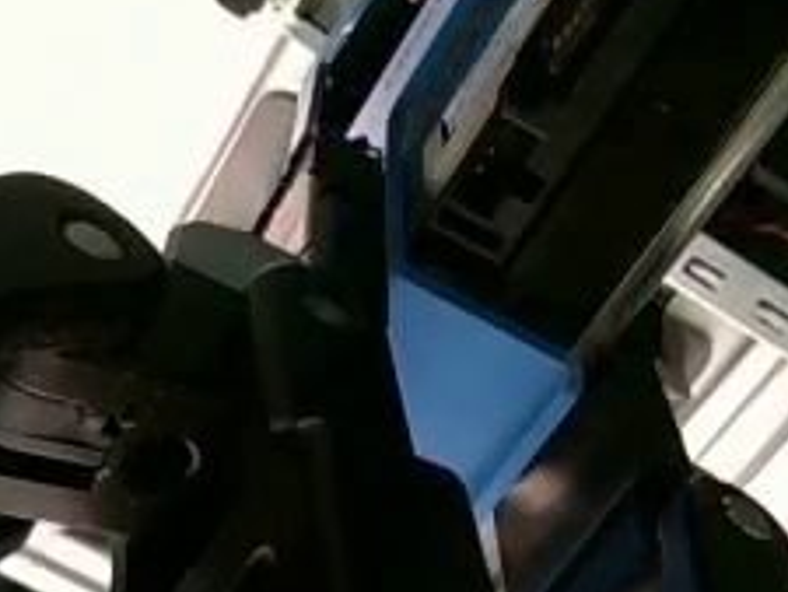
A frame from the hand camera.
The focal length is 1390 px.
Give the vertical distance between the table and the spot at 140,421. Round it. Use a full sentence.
Measured up from the table, the spot at 140,421 is at 41 cm.
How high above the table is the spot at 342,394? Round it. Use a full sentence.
The spot at 342,394 is 41 cm above the table.
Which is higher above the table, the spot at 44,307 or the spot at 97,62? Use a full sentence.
Of the spot at 44,307 and the spot at 97,62, the spot at 44,307 is higher.
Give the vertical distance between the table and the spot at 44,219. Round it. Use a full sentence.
Measured up from the table, the spot at 44,219 is at 41 cm.
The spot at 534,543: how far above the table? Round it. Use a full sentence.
Relative to the table, the height of the spot at 534,543 is 39 cm.
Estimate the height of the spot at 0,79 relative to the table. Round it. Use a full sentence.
Relative to the table, the height of the spot at 0,79 is 0 cm.
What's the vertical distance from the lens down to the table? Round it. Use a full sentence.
The lens's height over the table is 50 cm.
